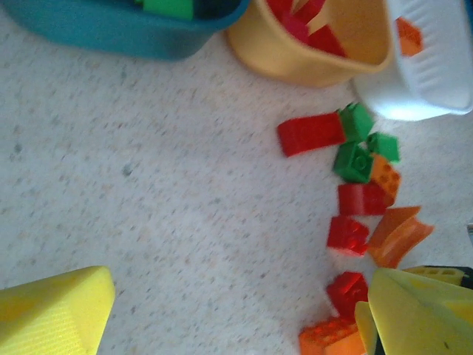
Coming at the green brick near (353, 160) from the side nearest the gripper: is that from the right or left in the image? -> Left
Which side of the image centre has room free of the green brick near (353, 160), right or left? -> Left
